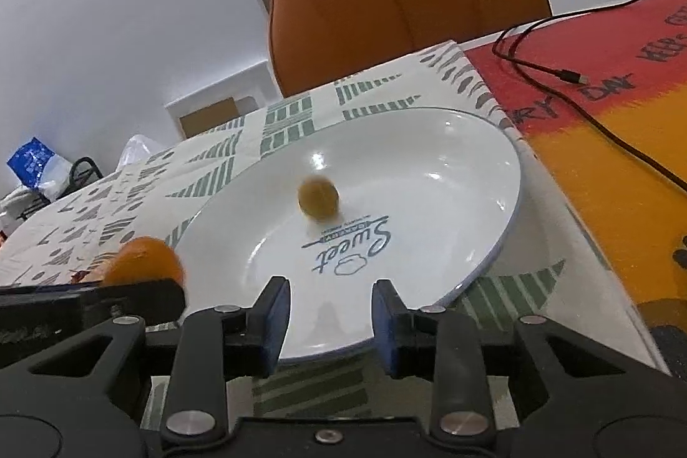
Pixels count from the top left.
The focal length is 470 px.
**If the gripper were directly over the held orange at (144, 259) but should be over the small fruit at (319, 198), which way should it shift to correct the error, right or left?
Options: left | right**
right

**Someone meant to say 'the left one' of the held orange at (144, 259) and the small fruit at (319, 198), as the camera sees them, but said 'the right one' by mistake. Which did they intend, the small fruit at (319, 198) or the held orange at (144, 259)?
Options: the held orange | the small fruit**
the held orange

